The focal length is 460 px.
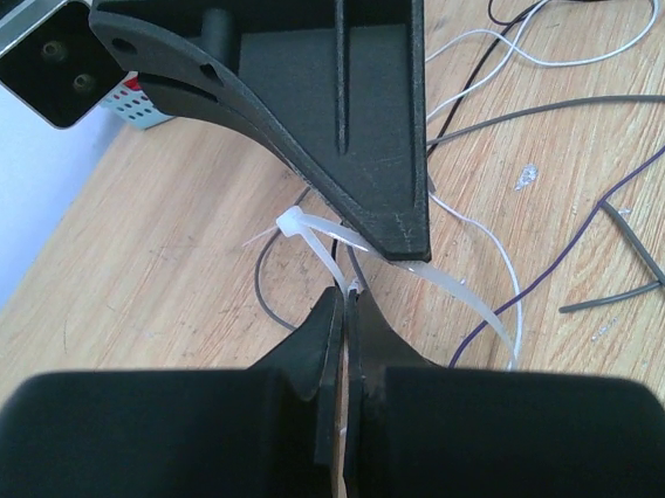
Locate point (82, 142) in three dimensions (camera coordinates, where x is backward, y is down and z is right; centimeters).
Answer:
(-61.2, -14.2, -33.1)

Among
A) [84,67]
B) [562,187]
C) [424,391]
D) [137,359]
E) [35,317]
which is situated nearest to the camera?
[424,391]

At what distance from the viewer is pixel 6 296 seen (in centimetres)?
56.9

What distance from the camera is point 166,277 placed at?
0.383 m

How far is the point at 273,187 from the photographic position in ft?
1.195

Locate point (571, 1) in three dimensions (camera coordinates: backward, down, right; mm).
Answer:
(-290, -161, 156)

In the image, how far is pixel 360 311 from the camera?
116mm

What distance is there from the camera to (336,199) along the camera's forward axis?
0.128m

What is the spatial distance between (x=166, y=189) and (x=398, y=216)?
0.379 meters

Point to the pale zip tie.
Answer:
(468, 298)

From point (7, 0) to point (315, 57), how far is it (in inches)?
4.16

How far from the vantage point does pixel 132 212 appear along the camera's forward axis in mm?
469

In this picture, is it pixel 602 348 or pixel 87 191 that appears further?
pixel 87 191

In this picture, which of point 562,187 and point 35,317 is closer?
point 562,187

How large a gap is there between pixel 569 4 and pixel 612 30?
0.043 m

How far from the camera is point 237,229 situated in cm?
36.3

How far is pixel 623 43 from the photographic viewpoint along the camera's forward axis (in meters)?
0.255

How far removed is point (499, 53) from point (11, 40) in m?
0.272
